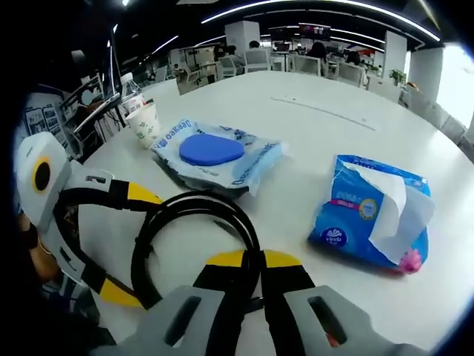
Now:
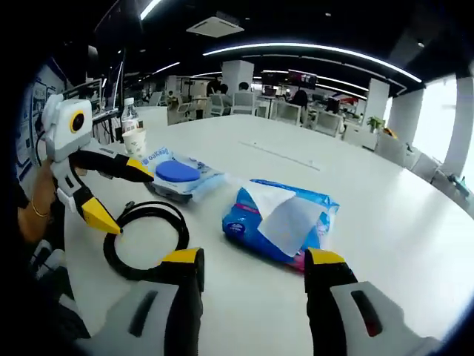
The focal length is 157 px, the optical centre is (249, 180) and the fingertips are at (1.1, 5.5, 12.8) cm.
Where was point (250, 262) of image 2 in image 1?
[343, 273]
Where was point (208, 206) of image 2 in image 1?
[271, 196]
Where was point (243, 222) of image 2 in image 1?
[341, 226]
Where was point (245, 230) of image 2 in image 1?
[347, 238]
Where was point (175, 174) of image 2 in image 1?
[208, 154]
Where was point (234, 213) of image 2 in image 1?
[329, 214]
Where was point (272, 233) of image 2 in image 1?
[383, 239]
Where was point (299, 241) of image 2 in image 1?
[406, 244]
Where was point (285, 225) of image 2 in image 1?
[396, 226]
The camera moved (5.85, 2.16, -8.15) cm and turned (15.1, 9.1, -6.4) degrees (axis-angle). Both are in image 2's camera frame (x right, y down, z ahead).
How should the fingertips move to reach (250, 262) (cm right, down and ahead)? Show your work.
In image 1: (343, 273)
Lens distortion: too large to triangulate
Depth ≈ 16.8 cm
Right of the camera ≈ 0.1 cm
Down from the camera ≈ 9.7 cm
Offset = (right, down, depth) − fingertips = (0.1, 9.7, 16.8) − (1.1, 5.5, 12.8) = (-1.0, 4.2, 4.0) cm
Is that point where the fingertips would close? no
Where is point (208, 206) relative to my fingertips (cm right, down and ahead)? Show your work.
In image 1: (271, 196)
Lens distortion: small
With the camera's turn undone = (271, 196) rotated by (-15.1, -9.1, 6.4) degrees = (242, 241)
Shift in y = 241 − 206 = 35 px
Pixels from centre = 241 − 180 = 61 px
Depth = (focal length × move down − pixels from centre × move ahead) / shift = (157 × 2.16 − 61 × (-8.15)) / 35 = (339.12 − (-497.15)) / 35 = 836.27 / 35 = 23.9 cm
Right of the camera ≈ -6.5 cm
Down from the camera ≈ 4.1 cm
Offset = (right, down, depth) − fingertips = (-6.5, 4.1, 23.9) − (1.1, 5.5, 12.8) = (-7.6, -1.4, 11.1) cm
Is that point where the fingertips would close? no
